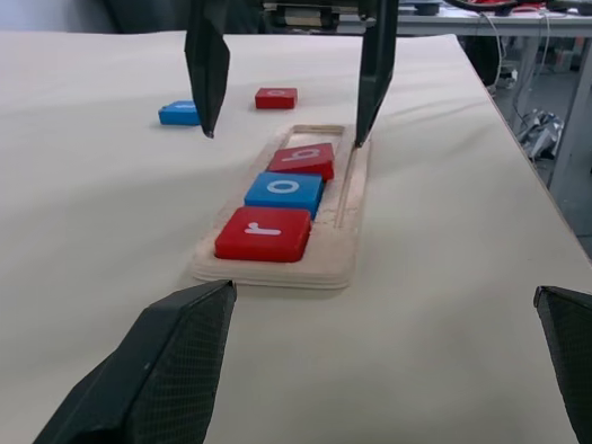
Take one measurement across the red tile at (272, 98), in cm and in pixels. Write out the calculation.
True size ≈ 3.0 cm
Edge pixels: (255, 98), (297, 98)
Size in pixels = 297 - 255 = 42 px
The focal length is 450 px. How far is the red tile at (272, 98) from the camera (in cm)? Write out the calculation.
Depth = focal length * true size / size in pixels = 450 * 3.0 / 42 = 32.1 cm
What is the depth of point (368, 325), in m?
0.136
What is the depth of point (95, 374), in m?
0.062
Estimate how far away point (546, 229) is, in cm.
18.9
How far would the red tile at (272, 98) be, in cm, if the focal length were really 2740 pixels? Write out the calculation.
Depth = focal length * true size / size in pixels = 2740 * 3.0 / 42 = 195.7 cm
